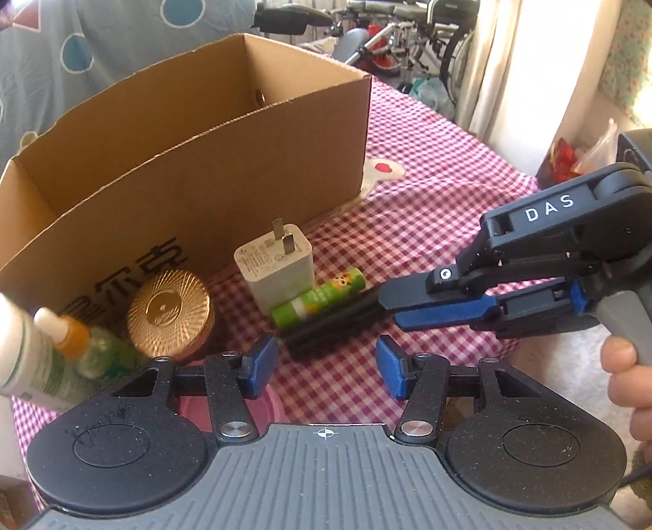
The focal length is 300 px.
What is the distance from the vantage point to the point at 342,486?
46mm

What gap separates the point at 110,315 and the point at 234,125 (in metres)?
0.152

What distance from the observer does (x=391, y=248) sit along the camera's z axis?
222 millimetres

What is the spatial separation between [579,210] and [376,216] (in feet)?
0.560

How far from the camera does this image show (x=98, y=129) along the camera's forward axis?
0.232m

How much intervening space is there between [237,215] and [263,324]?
7.1cm

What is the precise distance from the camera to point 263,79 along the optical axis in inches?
10.78

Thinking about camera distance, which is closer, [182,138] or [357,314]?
[357,314]

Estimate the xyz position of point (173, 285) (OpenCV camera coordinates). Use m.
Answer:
(-0.087, 0.009, 0.159)

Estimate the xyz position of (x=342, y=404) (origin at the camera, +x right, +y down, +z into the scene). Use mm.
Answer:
(9, 77, 163)

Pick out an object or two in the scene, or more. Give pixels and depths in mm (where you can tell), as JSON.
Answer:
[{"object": "checked tablecloth", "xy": [427, 228], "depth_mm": 232}, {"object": "black tube", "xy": [327, 330], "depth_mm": 170}, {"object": "white-and-green tube", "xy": [24, 358]}]

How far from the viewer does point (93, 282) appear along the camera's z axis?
14.7cm

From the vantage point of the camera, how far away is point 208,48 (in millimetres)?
246

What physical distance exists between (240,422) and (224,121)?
355 mm

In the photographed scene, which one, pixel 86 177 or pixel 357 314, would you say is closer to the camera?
pixel 357 314

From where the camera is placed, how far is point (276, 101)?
0.277 m

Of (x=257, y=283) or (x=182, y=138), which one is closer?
(x=257, y=283)

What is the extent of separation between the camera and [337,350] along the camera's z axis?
179 millimetres
